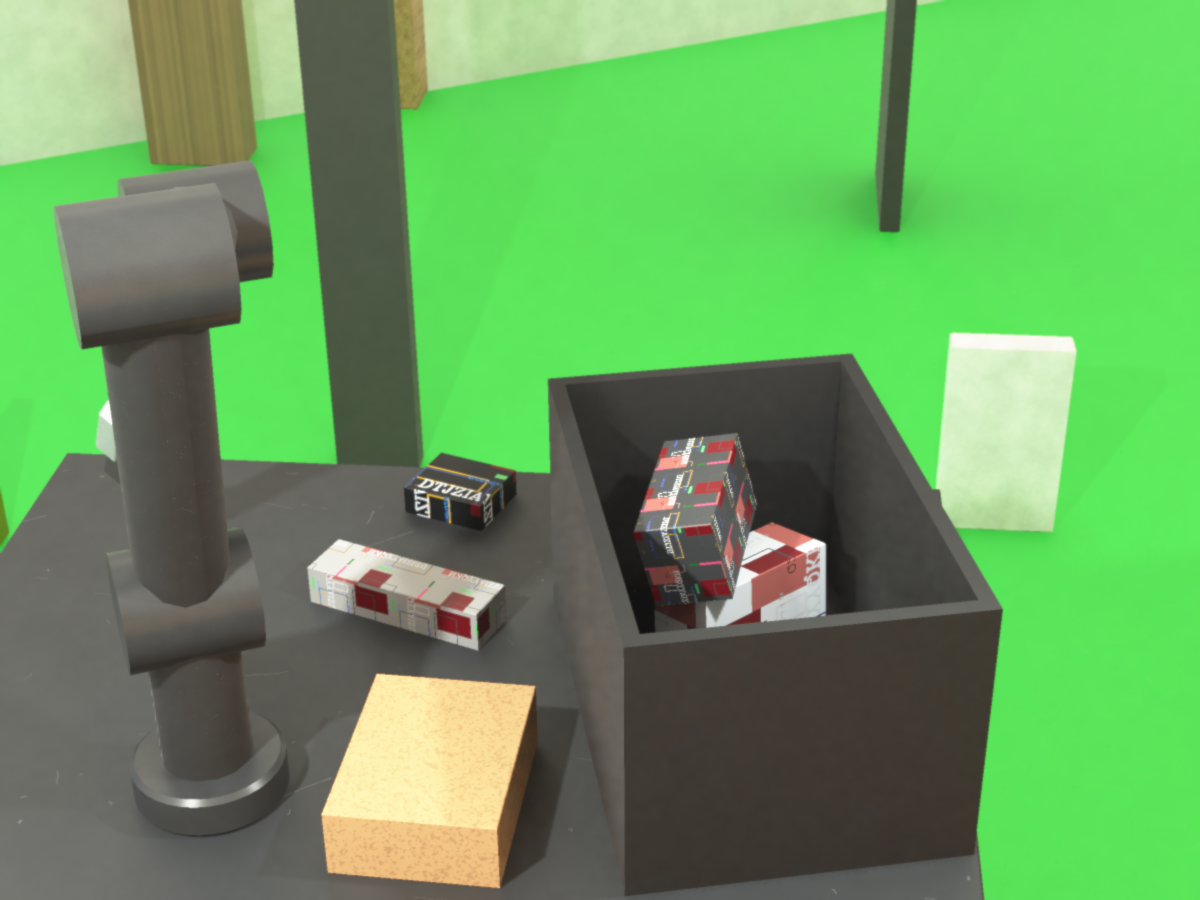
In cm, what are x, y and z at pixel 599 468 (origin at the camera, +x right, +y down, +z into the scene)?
(0.0, 1.6, 161.6)

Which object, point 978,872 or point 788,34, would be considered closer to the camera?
point 978,872

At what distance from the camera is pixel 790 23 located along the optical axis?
5.367 m

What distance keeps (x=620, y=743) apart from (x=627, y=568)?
14.57 inches

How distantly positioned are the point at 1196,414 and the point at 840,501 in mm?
1996

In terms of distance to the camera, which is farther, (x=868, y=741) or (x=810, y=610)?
(x=810, y=610)

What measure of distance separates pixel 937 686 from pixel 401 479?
712 mm

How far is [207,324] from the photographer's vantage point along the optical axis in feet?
3.867

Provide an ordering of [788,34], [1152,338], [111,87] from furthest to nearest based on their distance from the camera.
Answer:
[788,34]
[111,87]
[1152,338]

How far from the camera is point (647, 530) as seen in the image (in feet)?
4.768

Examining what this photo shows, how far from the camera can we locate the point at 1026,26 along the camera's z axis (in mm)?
5358

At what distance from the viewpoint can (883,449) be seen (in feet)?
4.915

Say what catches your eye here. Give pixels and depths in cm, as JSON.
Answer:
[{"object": "box", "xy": [696, 520], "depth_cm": 144.6}]

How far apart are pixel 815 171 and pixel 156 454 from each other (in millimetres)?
3369

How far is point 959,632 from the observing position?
50.92 inches

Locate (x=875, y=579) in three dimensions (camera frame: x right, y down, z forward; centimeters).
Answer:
(22.5, 10.6, 155.5)

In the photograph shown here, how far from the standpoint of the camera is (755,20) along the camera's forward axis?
5.310 metres

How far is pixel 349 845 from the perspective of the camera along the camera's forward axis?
4.506 feet
